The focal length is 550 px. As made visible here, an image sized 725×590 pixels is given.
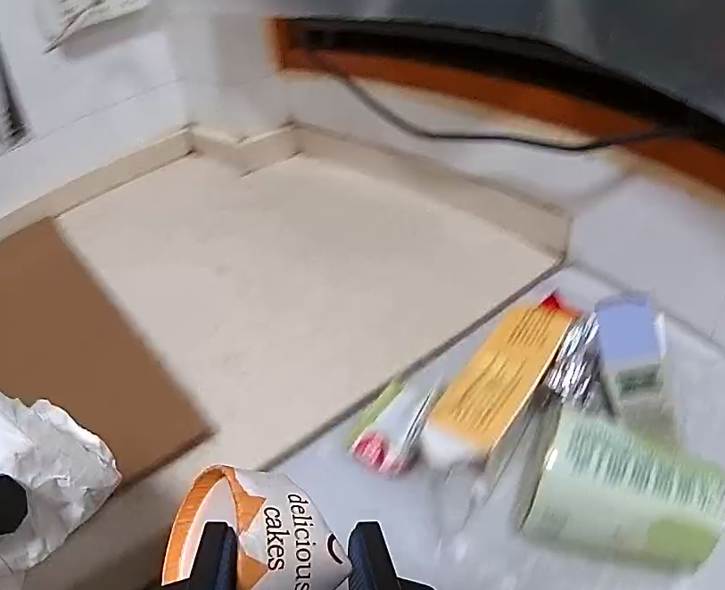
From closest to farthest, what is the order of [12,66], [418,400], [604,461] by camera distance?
1. [604,461]
2. [418,400]
3. [12,66]

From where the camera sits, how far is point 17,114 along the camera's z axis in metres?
0.656

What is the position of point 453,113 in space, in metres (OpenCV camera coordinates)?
(0.089, -0.174, 0.498)

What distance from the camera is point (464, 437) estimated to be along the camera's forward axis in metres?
0.265

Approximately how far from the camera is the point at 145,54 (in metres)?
0.748

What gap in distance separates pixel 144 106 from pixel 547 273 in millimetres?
651

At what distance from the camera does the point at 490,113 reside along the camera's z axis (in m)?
0.469

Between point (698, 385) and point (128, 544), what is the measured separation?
0.398 meters

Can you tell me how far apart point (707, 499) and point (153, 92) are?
33.76 inches

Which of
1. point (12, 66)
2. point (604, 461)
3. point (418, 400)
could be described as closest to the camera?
point (604, 461)

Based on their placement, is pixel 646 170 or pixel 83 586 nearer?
pixel 83 586

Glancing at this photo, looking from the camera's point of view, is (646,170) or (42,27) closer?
(646,170)

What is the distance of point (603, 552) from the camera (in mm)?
236

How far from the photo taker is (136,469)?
297 mm

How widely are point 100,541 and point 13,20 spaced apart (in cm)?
72.9

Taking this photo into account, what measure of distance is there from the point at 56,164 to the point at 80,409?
538 mm

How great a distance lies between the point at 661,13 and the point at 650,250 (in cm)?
20.0

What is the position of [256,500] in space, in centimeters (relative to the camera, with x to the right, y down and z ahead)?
(-2.3, 4.4, 11.0)

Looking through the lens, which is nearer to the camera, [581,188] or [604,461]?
[604,461]

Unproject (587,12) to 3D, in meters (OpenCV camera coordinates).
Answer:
(0.156, -0.196, 0.312)

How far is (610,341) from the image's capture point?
0.266m

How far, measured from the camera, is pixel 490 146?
1.589ft

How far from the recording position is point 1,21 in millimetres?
581
